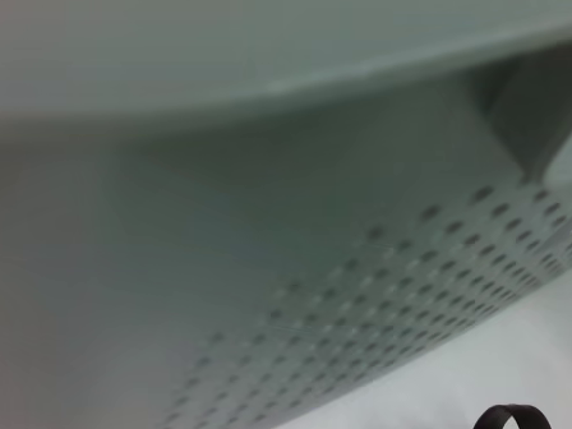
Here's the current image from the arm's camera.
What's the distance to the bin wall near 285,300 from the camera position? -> ~11.9 cm.
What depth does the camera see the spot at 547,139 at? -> ~8.4 cm.
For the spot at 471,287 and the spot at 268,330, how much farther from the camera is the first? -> ~5.2 cm.
